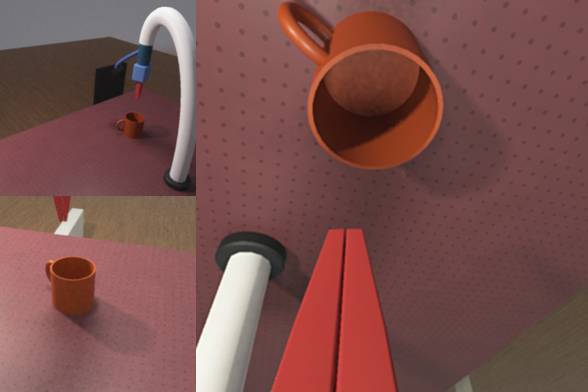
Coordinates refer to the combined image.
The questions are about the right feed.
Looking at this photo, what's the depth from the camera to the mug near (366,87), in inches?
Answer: About 10.5 in
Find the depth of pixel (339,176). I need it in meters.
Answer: About 0.336 m
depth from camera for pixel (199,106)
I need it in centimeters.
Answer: About 26.8 cm
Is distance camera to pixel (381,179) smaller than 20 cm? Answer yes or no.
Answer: No
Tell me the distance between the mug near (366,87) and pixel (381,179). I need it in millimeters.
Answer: About 111 mm
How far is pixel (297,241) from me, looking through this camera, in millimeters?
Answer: About 404 mm
